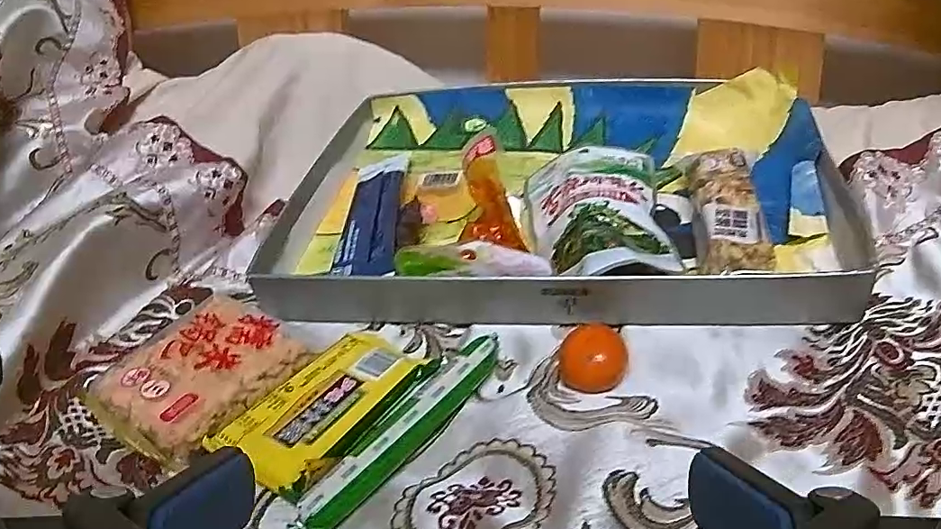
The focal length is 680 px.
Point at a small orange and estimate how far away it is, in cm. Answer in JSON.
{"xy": [592, 355], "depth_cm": 31.5}
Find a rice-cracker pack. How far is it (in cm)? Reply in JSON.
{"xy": [203, 378], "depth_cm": 30.8}
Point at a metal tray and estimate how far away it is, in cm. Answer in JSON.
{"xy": [559, 296], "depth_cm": 34.5}
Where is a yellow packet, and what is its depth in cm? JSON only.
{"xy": [330, 405], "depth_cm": 29.9}
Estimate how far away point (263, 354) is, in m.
0.326
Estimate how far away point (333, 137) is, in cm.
50.9
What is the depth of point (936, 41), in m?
0.481
